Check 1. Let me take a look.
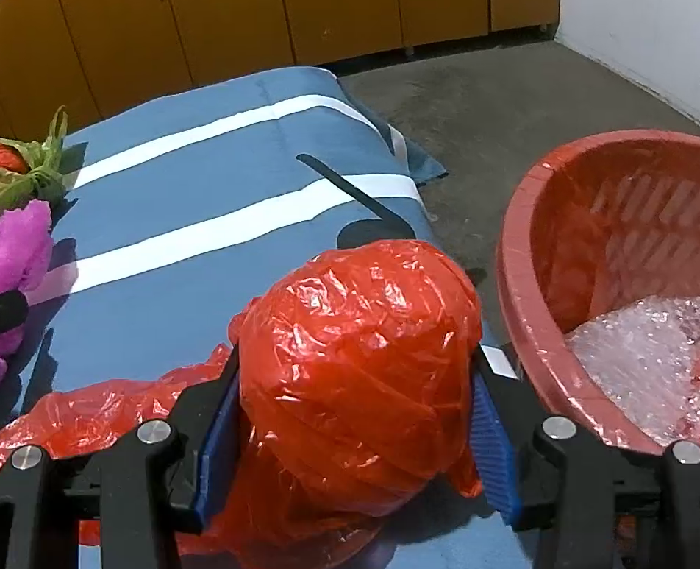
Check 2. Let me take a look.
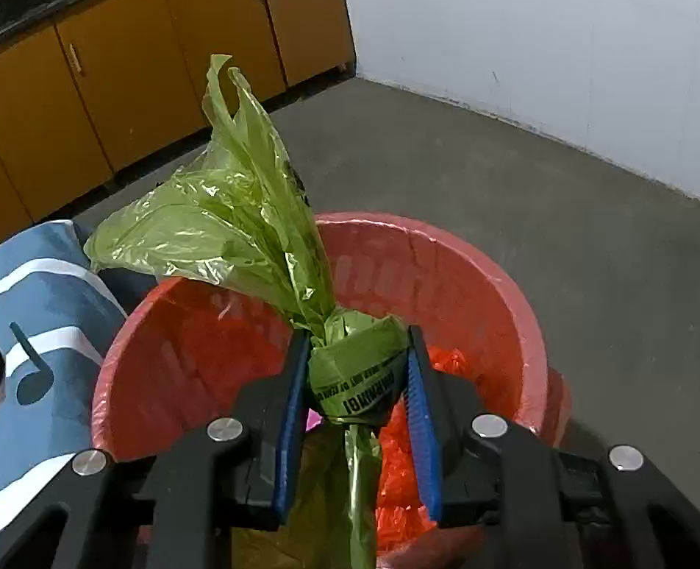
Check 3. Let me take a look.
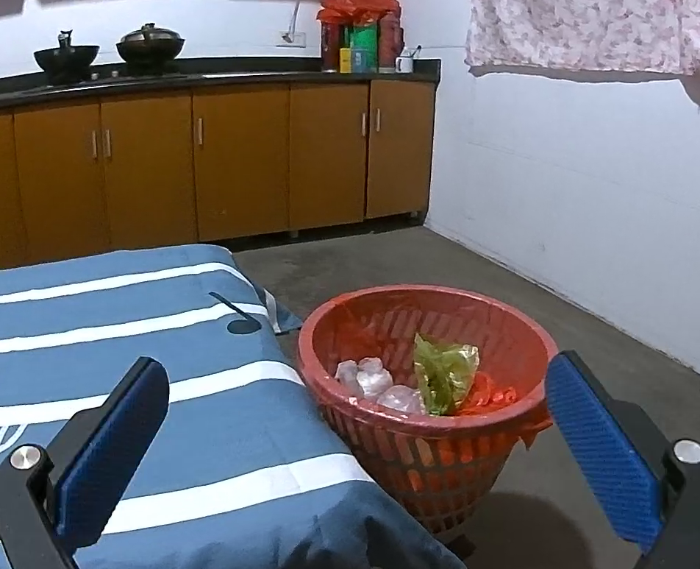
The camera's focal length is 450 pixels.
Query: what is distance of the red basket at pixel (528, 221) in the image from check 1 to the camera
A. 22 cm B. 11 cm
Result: A.
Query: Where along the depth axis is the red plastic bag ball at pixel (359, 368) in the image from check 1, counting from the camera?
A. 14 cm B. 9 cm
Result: B.
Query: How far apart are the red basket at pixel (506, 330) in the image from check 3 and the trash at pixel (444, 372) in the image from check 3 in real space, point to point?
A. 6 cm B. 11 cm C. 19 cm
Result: B.
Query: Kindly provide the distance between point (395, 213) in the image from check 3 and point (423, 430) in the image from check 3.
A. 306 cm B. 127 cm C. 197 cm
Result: C.
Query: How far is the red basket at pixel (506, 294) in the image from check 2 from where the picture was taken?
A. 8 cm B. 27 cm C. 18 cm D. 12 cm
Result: B.
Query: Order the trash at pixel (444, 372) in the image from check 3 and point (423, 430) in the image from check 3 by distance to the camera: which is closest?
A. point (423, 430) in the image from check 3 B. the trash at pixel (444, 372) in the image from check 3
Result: A.
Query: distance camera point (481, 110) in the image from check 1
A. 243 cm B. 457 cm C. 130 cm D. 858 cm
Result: C.
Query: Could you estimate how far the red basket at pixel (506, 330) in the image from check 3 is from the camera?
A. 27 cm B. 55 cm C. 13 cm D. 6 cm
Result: B.
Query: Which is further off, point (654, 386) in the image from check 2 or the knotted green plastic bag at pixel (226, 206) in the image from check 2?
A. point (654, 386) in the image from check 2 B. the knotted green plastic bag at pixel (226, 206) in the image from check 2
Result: A.
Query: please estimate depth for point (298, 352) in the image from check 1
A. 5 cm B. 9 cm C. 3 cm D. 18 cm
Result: B.
